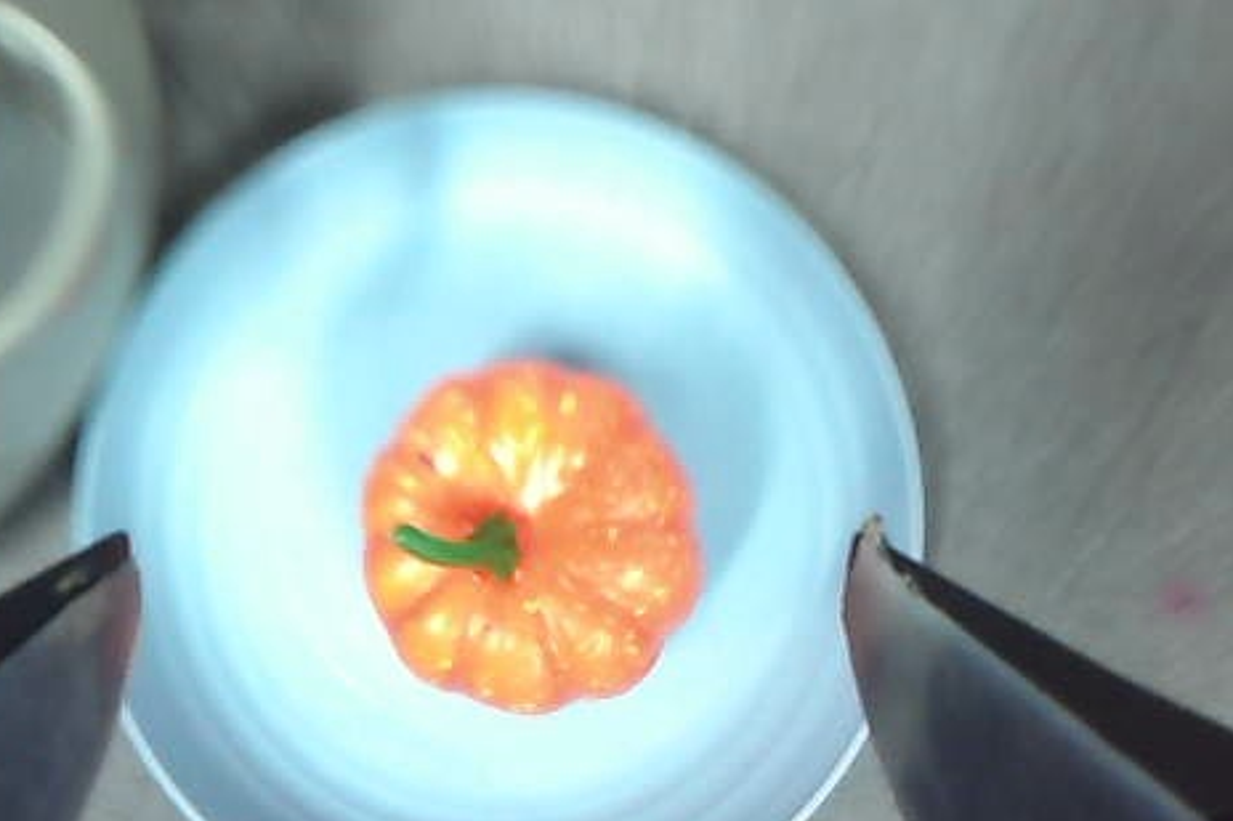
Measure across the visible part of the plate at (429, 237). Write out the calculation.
Physical size ≈ 20.1 cm
Opposite edges: (78, 526), (920, 497)
Apparent size = √((920 - 78)² + (526 - 497)²) = 842 px
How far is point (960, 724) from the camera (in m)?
0.11
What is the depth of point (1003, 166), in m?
0.32
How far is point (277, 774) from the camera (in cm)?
29.5
